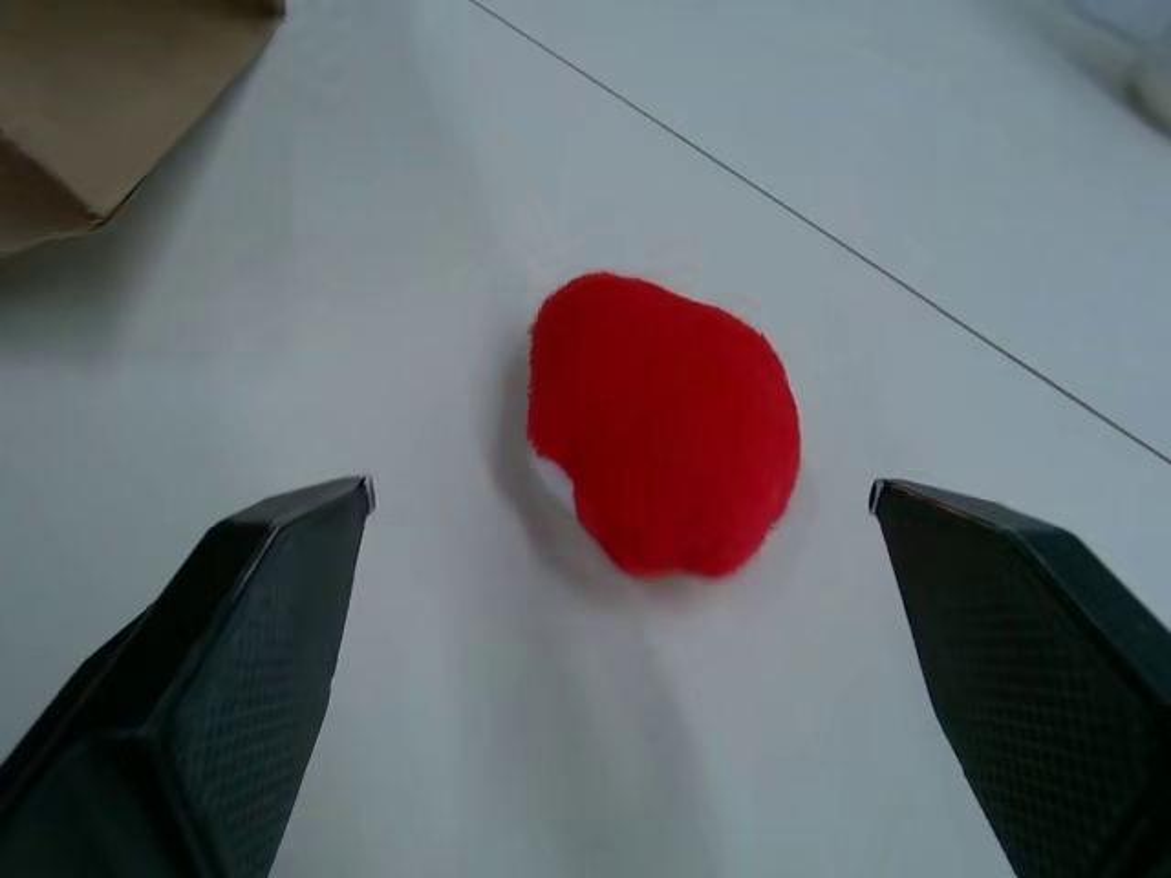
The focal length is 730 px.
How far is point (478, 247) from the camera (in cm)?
22.2
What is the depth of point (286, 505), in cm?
8.0
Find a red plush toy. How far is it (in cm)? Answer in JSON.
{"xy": [668, 425], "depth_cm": 15.4}
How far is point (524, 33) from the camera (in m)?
0.288
